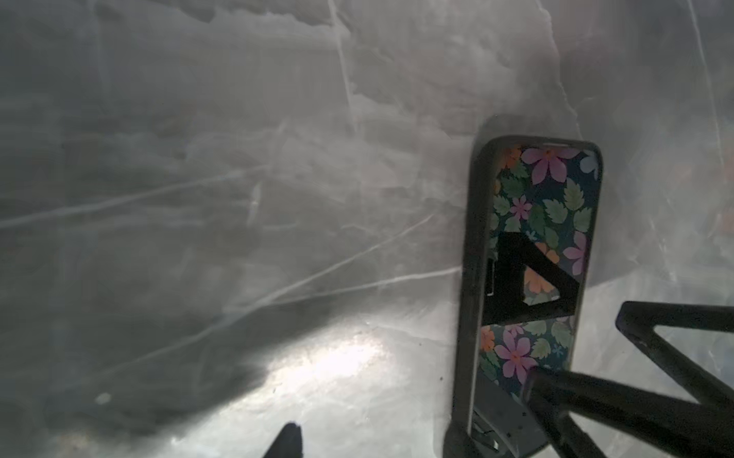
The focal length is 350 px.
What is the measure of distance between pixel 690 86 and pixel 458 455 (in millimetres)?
265

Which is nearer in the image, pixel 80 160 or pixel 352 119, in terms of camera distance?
pixel 80 160

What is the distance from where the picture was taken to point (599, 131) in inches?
7.01

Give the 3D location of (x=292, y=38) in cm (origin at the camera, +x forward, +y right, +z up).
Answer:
(10.0, -2.1, 5.0)

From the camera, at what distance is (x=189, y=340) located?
3.87 inches

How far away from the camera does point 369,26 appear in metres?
0.111

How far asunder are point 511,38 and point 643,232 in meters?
0.163

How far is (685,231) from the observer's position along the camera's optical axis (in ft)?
0.822

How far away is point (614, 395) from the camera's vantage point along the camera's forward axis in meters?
0.087

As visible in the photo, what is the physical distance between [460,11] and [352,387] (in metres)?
0.135

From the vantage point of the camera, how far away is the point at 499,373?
0.510ft

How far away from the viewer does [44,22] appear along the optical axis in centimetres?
7.6

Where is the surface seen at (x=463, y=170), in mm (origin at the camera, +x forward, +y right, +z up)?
(138, 39, 21)

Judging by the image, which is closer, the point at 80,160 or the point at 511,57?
the point at 80,160

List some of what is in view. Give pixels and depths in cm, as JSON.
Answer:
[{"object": "dark phone case", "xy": [478, 233], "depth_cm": 14.3}]

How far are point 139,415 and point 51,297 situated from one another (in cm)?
3.7

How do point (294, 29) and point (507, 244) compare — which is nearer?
point (294, 29)

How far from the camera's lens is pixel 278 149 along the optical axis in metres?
0.103
